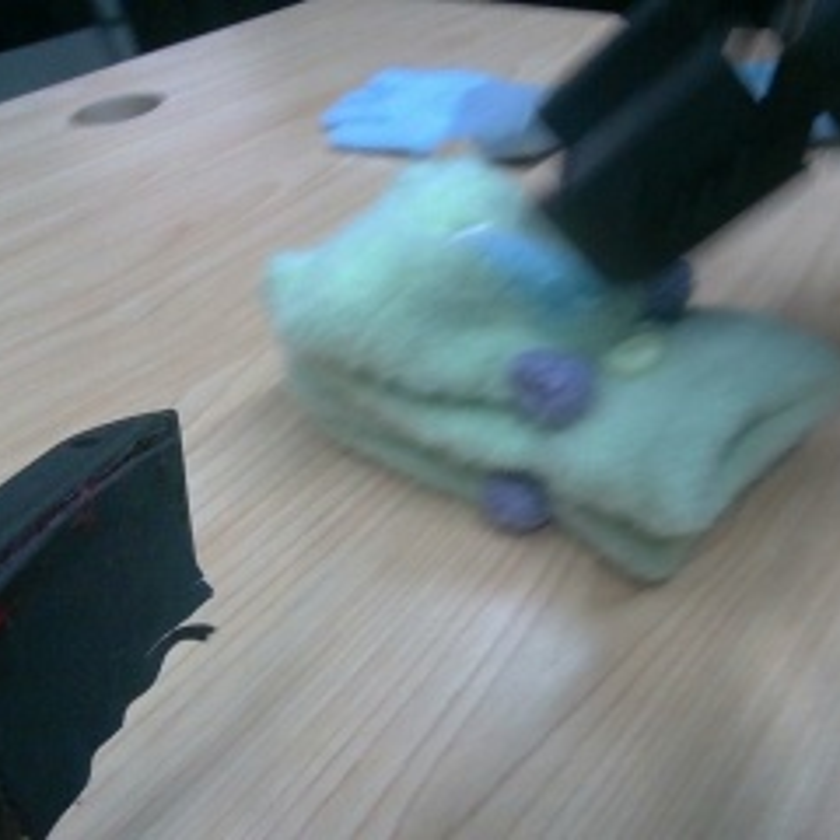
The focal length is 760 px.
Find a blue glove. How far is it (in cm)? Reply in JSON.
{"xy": [421, 110], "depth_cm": 34.2}
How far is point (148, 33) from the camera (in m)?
1.44
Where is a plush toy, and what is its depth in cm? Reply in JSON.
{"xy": [586, 404], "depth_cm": 14.8}
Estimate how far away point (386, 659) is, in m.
0.14
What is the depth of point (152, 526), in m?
0.07
